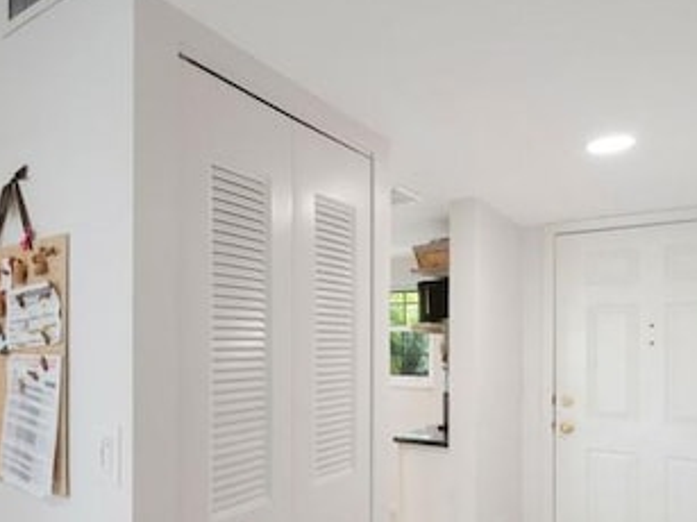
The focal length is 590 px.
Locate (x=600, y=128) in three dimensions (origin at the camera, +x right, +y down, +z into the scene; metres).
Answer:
(0.82, -0.43, 2.31)

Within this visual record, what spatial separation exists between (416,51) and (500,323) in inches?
85.8

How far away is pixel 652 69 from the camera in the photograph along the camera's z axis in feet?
6.16

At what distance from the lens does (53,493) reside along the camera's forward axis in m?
1.19

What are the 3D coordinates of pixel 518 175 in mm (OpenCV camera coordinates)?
(706, -347, 2868)

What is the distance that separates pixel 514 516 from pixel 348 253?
243 centimetres

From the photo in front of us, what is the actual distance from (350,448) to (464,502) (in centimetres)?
139

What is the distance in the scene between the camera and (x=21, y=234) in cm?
138

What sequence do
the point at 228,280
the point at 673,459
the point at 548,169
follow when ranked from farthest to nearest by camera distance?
the point at 673,459
the point at 548,169
the point at 228,280

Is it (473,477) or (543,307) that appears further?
(543,307)

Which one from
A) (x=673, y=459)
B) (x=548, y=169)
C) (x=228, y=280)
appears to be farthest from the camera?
(x=673, y=459)

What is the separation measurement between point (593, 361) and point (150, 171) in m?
3.14

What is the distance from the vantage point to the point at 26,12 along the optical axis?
1431 millimetres

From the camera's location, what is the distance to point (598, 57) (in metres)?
1.78

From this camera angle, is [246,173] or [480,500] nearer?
[246,173]

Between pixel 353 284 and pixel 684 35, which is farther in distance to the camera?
pixel 353 284

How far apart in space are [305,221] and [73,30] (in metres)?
0.79

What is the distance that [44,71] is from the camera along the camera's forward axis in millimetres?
1384

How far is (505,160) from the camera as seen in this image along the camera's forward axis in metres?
2.63

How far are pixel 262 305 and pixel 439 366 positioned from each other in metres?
3.51

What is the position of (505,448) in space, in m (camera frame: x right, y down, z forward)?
(0.86, 1.09, 3.51)

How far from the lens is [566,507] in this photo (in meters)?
3.64

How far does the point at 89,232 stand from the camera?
1.23 meters
